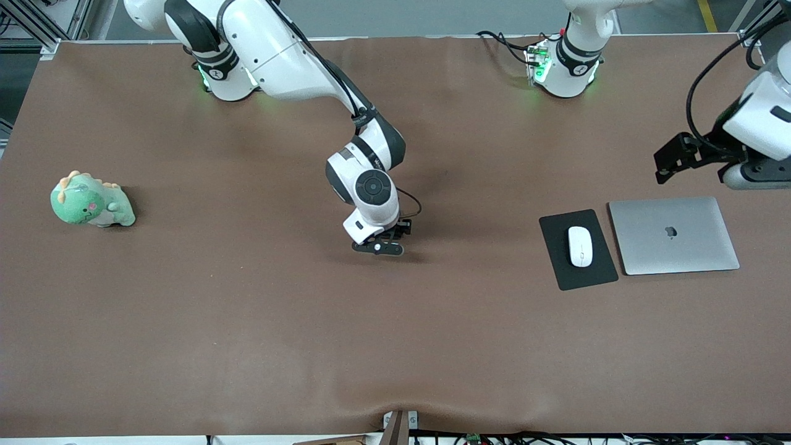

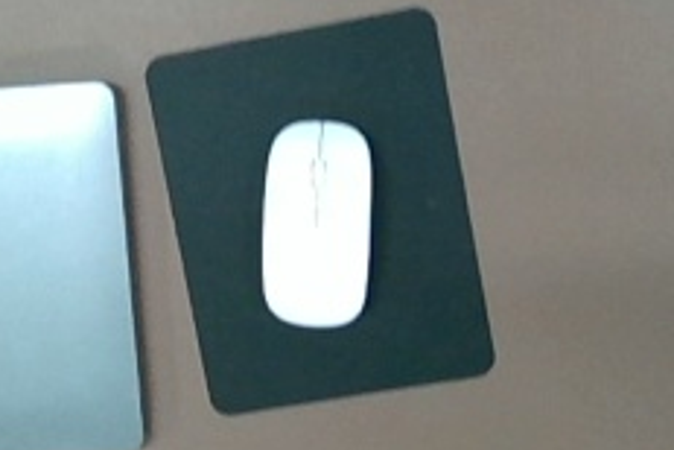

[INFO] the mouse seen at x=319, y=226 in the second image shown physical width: 58 millimeters
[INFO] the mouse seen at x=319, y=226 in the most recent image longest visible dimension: 113 millimeters
